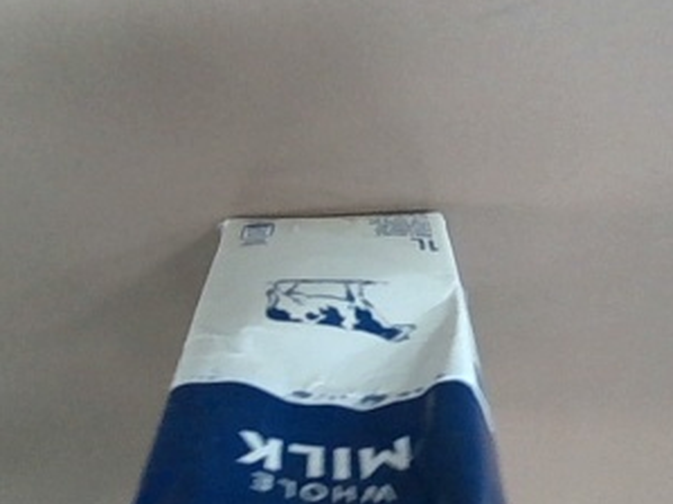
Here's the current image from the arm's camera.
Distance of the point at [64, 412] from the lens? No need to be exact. Depth: 32 centimeters.
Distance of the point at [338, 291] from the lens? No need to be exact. Depth: 23 centimeters.
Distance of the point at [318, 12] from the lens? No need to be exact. Depth: 27 centimeters.
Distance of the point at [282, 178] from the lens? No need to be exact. Depth: 29 centimeters.
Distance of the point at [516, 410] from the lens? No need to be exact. Depth: 32 centimeters.
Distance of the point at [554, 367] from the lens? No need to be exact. Depth: 32 centimeters.
